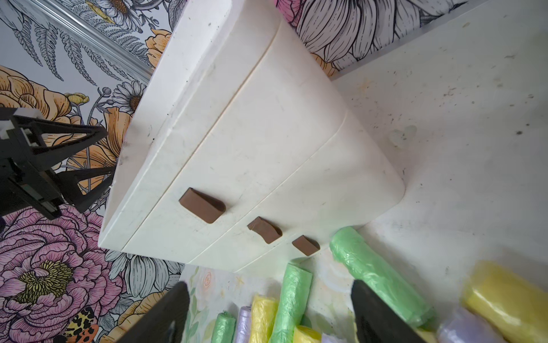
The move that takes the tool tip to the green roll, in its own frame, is 3 cm right, 16 cm down and 11 cm forward.
